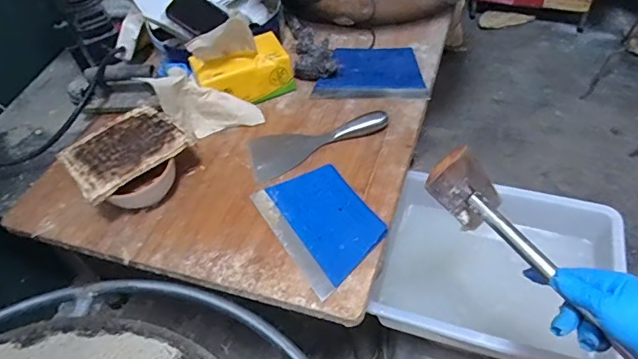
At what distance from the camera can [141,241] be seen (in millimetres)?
651

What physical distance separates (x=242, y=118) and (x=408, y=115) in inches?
10.56

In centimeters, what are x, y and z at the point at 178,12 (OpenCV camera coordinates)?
(-25.9, -30.8, 87.8)

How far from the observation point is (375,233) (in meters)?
0.607

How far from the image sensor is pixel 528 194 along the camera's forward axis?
0.788m

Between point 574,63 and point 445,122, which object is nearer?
point 445,122

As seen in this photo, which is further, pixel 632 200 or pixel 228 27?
pixel 632 200

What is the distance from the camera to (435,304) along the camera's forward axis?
30.74 inches

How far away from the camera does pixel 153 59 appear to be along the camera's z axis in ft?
3.264

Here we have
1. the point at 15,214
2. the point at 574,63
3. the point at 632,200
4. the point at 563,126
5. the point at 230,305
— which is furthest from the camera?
the point at 574,63

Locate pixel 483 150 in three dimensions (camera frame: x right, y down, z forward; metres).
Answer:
(0.501, -0.088, 1.448)

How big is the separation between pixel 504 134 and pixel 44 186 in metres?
1.252

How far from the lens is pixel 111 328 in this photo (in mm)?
555

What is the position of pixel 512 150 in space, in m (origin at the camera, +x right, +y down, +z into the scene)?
(0.585, -0.089, 1.441)

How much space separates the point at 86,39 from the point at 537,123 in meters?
1.276

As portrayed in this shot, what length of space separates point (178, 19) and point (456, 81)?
1016mm

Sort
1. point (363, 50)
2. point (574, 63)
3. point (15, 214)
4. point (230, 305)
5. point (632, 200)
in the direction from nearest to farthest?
point (230, 305) < point (15, 214) < point (363, 50) < point (632, 200) < point (574, 63)

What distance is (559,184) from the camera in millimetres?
1353

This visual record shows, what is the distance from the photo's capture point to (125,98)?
86.0cm

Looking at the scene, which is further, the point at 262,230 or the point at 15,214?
the point at 15,214

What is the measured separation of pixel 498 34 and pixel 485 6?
133mm

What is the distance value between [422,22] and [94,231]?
676mm

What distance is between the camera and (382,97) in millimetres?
799
